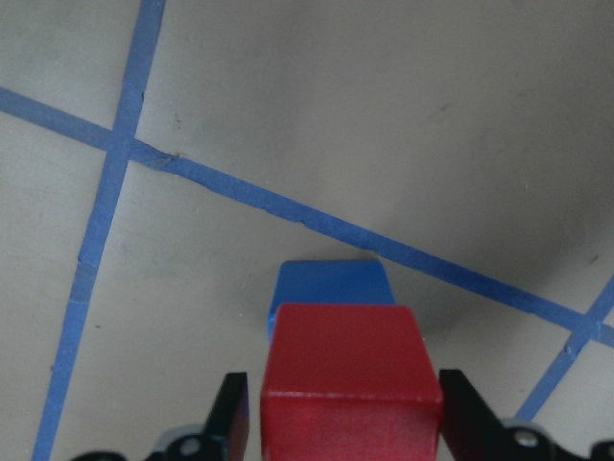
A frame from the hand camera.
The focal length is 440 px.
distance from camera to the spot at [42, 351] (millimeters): 232
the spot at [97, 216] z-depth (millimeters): 206
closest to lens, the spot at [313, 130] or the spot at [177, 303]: spot at [313, 130]
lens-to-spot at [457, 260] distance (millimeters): 209
